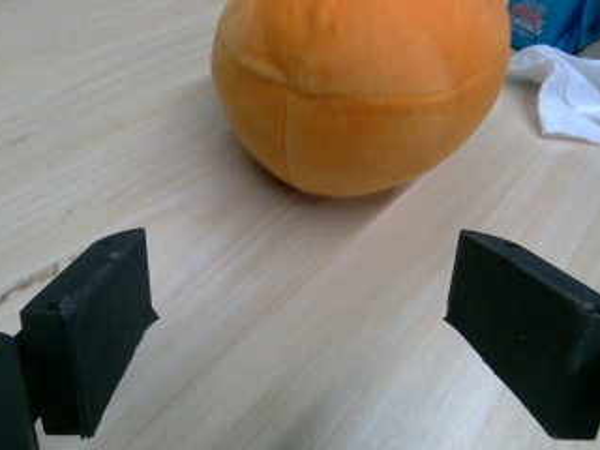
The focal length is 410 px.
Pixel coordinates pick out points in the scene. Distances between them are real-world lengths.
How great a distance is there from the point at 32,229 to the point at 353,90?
5.71 inches

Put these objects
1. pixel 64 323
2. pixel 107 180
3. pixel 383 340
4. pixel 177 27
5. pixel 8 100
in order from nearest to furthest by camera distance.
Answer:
pixel 64 323 < pixel 383 340 < pixel 107 180 < pixel 8 100 < pixel 177 27

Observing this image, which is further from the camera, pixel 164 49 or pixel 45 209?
pixel 164 49

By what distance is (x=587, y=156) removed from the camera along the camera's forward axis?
0.873 feet

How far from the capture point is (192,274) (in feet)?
0.553

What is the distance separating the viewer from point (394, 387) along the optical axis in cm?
15.6

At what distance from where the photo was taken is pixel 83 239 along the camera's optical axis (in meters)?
0.169

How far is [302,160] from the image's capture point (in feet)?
0.511

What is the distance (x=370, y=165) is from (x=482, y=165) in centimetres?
11.9

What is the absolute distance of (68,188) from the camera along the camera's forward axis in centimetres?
18.4

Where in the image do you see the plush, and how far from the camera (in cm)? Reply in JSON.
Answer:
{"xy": [355, 85], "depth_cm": 13.2}

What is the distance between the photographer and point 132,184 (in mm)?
192

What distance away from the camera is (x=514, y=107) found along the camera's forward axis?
11.36 inches

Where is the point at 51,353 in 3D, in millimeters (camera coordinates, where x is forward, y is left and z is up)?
(62, 40, -21)

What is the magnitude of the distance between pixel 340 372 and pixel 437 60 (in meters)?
0.114

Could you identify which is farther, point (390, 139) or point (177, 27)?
point (177, 27)

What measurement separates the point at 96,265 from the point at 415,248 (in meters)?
0.154

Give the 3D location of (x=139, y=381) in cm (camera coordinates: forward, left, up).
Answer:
(13.9, 5.7, -5.5)
